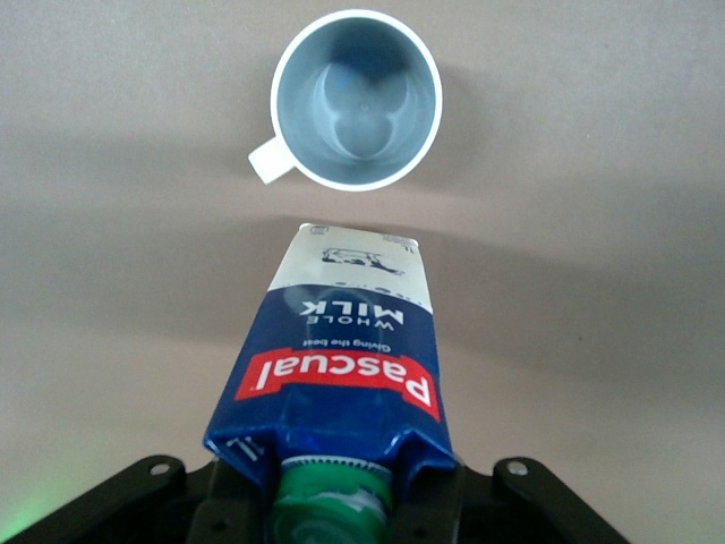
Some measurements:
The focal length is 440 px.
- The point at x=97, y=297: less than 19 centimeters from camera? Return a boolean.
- false
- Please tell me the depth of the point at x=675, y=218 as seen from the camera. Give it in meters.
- ~0.31 meters
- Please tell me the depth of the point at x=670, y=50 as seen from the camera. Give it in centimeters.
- ~28 centimeters
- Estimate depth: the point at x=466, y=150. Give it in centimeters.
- ~30 centimeters
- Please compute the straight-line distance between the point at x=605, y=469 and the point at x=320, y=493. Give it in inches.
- ~16 inches
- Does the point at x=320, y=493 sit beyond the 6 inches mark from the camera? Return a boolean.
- false
